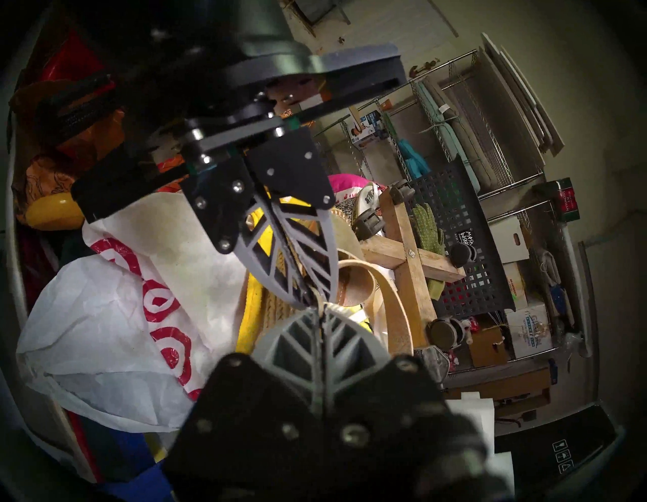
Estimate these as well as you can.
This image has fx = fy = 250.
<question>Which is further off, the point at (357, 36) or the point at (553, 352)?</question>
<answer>the point at (357, 36)</answer>
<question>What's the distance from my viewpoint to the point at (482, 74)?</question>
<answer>6.0 ft</answer>
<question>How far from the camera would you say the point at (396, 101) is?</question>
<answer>7.6 ft</answer>
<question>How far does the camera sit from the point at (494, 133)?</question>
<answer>6.1 ft</answer>
